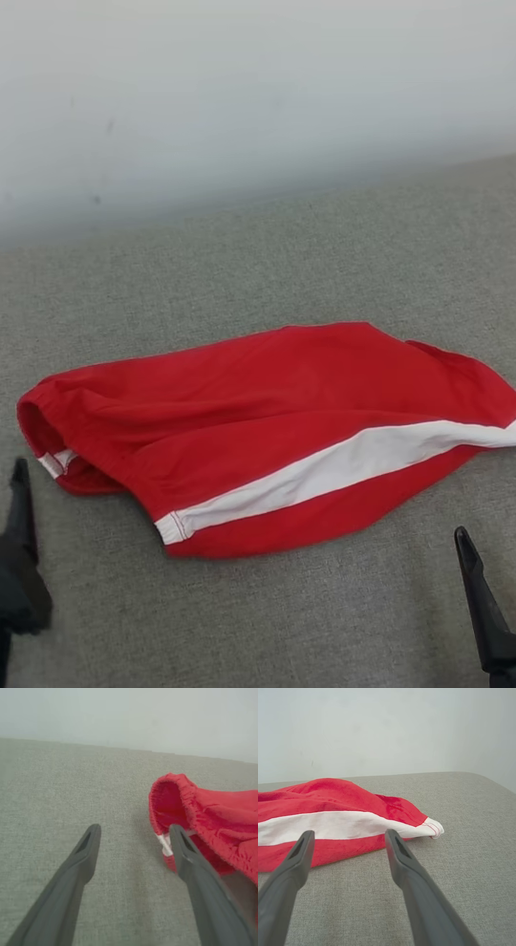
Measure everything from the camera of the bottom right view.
(1) How far from the camera would you say the garment seen at <298, 810> is? Roughly is fine.
Solution: 209 mm.
(2) State how much farther from the camera the spot at pixel <376, 753> is than the spot at pixel <261, 859>. Roughly is fine.
Solution: 461 mm.
(3) ok so the spot at pixel <319, 728> and the spot at pixel <315, 905>, which one is further away from the camera in this shot
Solution: The spot at pixel <319, 728>.
(4) Which one is deeper in the image, the spot at pixel <346, 761> or the spot at pixel <476, 898>?
Solution: The spot at pixel <346, 761>.
(5) So how far away from us is the spot at pixel <472, 736> in this picture? Roughly is fine.
Solution: 670 mm.
